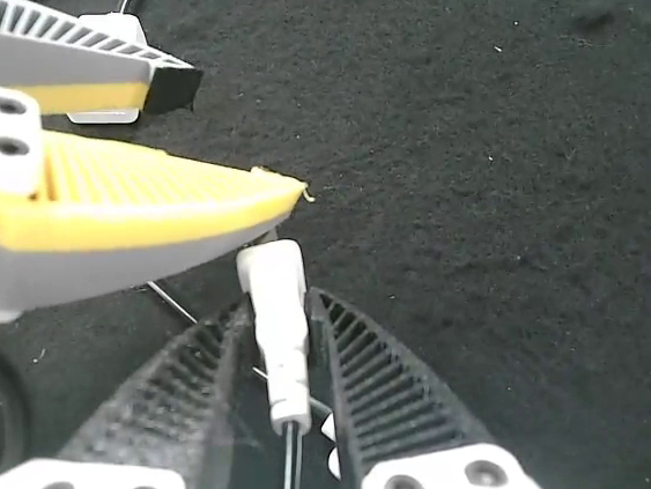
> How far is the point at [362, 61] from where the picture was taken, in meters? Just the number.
0.250
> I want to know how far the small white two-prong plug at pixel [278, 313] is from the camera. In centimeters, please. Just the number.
11.7
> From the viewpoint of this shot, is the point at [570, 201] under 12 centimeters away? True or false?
False.
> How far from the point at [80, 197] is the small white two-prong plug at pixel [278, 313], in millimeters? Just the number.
49
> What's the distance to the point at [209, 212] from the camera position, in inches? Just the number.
3.9
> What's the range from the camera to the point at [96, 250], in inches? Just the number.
3.4
